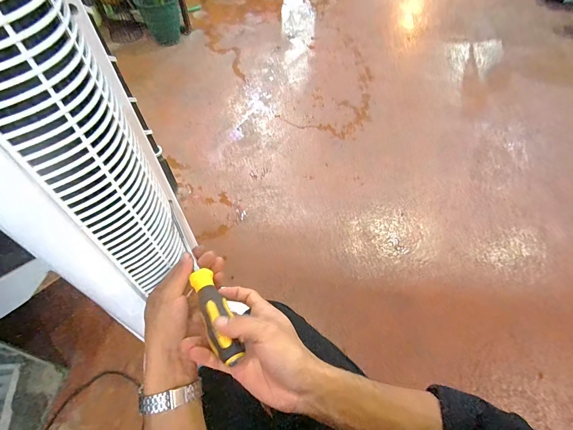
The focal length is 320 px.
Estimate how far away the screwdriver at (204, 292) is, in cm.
37.3
